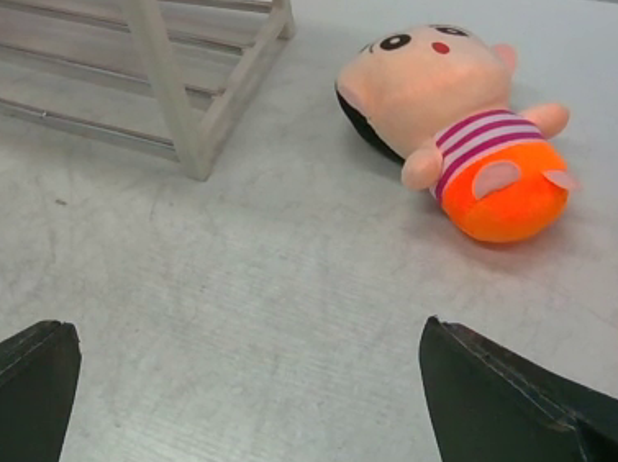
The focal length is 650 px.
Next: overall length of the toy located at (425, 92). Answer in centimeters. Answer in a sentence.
It's 16 cm long.
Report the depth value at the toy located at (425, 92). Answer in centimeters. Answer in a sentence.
The toy located at (425, 92) sits about 41 cm away.
